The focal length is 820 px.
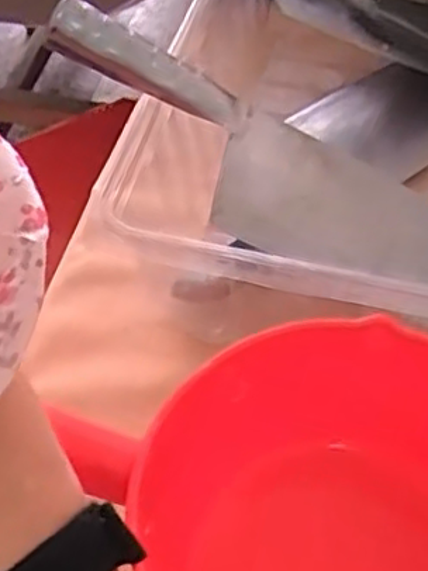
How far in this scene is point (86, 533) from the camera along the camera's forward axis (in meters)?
0.250

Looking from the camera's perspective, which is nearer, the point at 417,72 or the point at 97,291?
the point at 97,291

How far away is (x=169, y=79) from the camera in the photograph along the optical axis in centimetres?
44.0

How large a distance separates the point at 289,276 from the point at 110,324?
0.158 meters

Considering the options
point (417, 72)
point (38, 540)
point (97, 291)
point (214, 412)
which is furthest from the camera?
point (417, 72)

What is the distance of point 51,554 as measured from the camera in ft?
0.786

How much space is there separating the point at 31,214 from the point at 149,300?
25.5 centimetres

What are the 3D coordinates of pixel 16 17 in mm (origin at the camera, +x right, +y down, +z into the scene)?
(-206, -280, 851)

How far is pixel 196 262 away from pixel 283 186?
0.303 feet

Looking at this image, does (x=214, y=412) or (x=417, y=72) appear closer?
(x=214, y=412)

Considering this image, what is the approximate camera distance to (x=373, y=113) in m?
0.597

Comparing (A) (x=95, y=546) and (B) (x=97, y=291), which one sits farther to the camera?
(B) (x=97, y=291)

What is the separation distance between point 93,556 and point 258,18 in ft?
1.482

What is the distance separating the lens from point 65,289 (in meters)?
0.516

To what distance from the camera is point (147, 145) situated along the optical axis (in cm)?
44.9

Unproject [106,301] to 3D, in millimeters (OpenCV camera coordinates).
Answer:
(-66, 10, 504)

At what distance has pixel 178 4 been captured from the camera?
0.758 m

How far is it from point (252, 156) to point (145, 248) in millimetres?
87

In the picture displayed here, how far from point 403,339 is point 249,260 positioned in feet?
0.260

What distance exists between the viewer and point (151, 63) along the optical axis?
1.419ft

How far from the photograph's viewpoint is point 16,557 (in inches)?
9.22

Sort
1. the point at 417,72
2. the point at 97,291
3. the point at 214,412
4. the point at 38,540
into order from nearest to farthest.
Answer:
the point at 38,540 < the point at 214,412 < the point at 97,291 < the point at 417,72

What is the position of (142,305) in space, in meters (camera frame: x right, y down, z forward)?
(-0.043, 0.012, 0.496)
